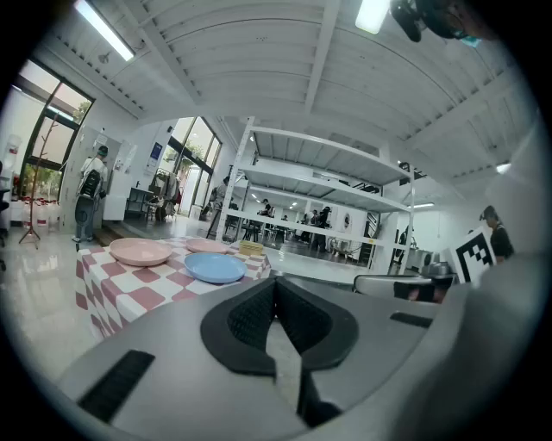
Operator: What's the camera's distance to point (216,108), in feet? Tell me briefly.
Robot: Roughly 5.7 ft.
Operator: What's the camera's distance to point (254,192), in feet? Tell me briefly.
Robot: Roughly 23.9 ft.
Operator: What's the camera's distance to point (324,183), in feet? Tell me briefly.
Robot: Roughly 3.5 ft.
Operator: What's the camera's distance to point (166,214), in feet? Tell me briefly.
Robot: Roughly 11.2 ft.
